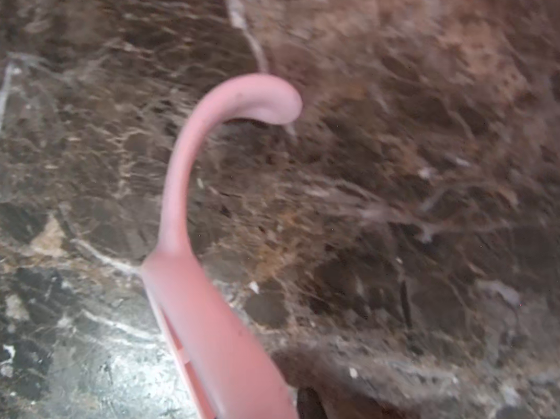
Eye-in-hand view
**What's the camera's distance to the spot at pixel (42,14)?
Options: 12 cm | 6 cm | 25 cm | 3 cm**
12 cm

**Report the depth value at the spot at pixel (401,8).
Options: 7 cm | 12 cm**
12 cm

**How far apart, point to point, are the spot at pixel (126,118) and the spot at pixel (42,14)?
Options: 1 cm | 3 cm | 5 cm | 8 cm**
5 cm

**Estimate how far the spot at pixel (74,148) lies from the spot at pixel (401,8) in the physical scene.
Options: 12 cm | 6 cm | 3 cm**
12 cm

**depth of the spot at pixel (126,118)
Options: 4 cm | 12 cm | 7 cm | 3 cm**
12 cm

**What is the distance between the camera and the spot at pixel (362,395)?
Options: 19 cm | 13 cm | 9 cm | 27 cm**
13 cm

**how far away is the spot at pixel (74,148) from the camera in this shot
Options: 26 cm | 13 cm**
13 cm

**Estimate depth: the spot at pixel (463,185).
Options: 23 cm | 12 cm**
12 cm

